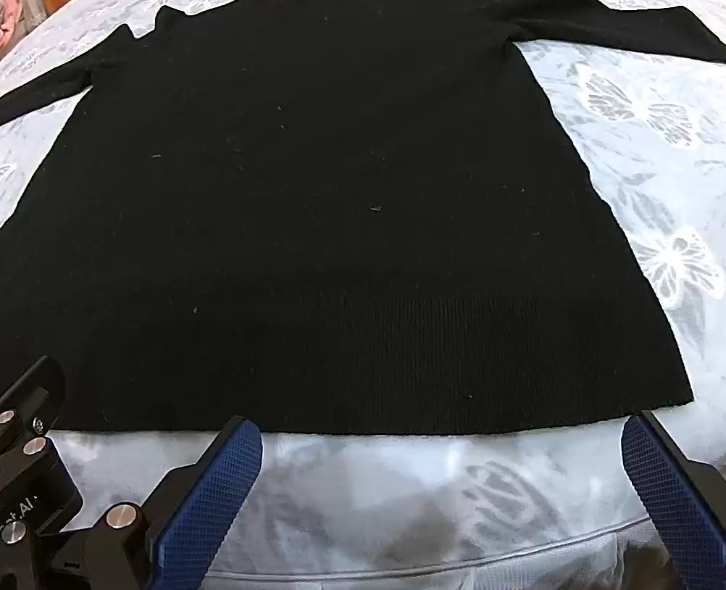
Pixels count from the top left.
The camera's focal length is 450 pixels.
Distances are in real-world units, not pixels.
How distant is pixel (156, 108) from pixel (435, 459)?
0.325 m

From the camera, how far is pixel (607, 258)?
0.190 m

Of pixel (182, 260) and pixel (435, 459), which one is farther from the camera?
pixel (182, 260)

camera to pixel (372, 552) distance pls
0.147 m

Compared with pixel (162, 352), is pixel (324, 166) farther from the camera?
yes

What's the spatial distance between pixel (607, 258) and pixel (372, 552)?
0.166 m

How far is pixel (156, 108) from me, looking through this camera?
0.312 m

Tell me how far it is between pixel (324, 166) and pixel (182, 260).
0.093 m

